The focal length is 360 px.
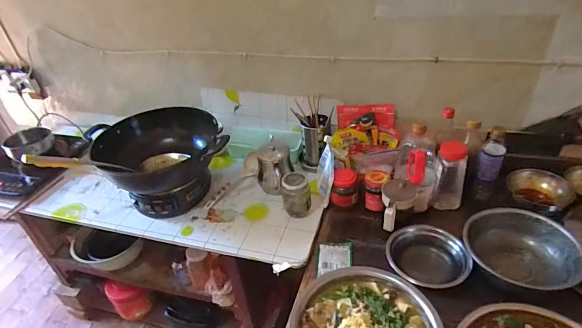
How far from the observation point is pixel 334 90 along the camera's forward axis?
1161 mm

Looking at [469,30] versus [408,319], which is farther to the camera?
[469,30]

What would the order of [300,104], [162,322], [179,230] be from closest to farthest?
[179,230] < [300,104] < [162,322]

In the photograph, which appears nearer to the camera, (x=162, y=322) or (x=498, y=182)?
(x=498, y=182)

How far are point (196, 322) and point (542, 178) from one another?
135.0 cm

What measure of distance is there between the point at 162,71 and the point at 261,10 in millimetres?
497

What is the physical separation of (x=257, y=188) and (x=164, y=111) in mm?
391

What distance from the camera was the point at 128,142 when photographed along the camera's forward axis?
1.112 meters

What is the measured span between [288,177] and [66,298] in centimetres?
129.0

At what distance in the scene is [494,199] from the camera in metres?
1.021

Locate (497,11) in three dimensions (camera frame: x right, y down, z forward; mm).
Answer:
(517, -383, 907)

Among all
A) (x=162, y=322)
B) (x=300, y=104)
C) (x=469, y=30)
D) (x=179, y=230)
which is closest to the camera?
(x=469, y=30)

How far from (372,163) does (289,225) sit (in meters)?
0.314

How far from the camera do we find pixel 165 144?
1.160 metres

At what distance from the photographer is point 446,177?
1070 millimetres

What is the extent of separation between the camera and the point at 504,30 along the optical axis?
924 millimetres

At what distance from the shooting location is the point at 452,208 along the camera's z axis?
3.472ft

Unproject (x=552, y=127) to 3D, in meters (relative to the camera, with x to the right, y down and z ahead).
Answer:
(0.738, -0.103, 1.022)

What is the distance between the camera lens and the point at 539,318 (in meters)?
0.657

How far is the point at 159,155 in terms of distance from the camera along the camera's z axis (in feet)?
3.804

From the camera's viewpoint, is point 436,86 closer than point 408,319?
No

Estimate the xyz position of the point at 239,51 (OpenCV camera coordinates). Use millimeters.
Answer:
(-171, -374, 1183)

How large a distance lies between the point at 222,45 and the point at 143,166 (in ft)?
1.565
